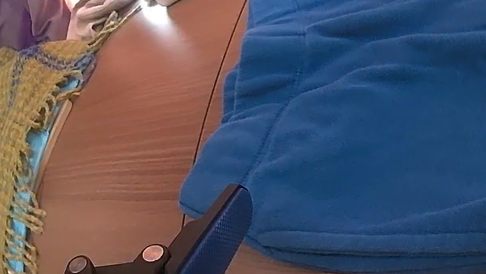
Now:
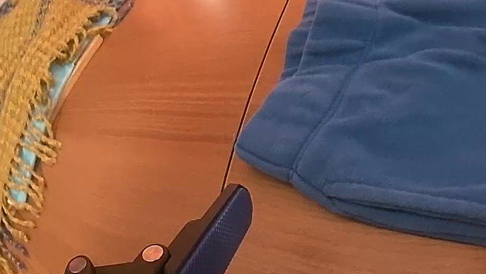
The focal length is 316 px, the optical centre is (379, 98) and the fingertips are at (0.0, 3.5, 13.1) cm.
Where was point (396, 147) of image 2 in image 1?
[328, 186]
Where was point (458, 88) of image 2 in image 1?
[391, 110]
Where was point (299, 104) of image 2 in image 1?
[230, 153]
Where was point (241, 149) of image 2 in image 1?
[183, 205]
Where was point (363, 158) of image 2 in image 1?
[295, 201]
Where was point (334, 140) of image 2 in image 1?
[264, 187]
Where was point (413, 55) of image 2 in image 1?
[341, 79]
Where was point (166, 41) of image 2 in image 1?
[131, 98]
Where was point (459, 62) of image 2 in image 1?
[392, 77]
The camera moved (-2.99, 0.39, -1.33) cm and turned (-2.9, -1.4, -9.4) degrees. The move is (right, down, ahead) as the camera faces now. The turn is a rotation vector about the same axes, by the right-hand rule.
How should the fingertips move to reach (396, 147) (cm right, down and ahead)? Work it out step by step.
Match in image 1: (328, 186)
Lens distortion: small
Corrected for the turn = (328, 186) rotated by (2.9, 1.4, 9.4) degrees = (324, 160)
Parallax in x = 324 - 396 = -72 px
Pixels from centre = 324 - 379 = -55 px
Depth = (focal length · move right - pixels from centre · move ahead) / parallax = (316 · (-2.99) - (-55) · (-1.33)) / (-72) = (-944.84 - 73.15) / (-72) = -1017.99 / (-72) = 14.1 cm
Right of the camera = (x - centre x) · depth / focal length = (396 - 379) · 14.1 / 316 = 0.8 cm
Down from the camera = (y - centre y) · depth / focal length = (147 - 98) · 14.1 / 316 = 2.2 cm
From the fingertips = (right, down, depth) - fingertips = (0.8, 2.2, 14.1) - (0.0, 3.5, 13.1) = (0.8, -1.3, 1.0) cm
If I closed now, would that point be between the fingertips? maybe
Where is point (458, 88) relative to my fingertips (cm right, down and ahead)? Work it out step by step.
Match in image 1: (391, 110)
Lens distortion: small
Corrected for the turn = (391, 110) rotated by (2.9, 1.4, 9.4) degrees = (398, 97)
Parallax in x = 398 - 458 = -60 px
Pixels from centre = 398 - 379 = 19 px
Depth = (focal length · move right - pixels from centre · move ahead) / parallax = (316 · (-2.99) - 19 · (-1.33)) / (-60) = (-944.84 - (-25.27)) / (-60) = -919.57 / (-60) = 15.3 cm
Right of the camera = (x - centre x) · depth / focal length = (458 - 379) · 15.3 / 316 = 3.8 cm
Down from the camera = (y - centre y) · depth / focal length = (88 - 98) · 15.3 / 316 = -0.5 cm
From the fingertips = (right, down, depth) - fingertips = (3.8, -0.5, 15.3) - (0.0, 3.5, 13.1) = (3.8, -4.0, 2.2) cm
If I closed now, would that point be between the fingertips? no
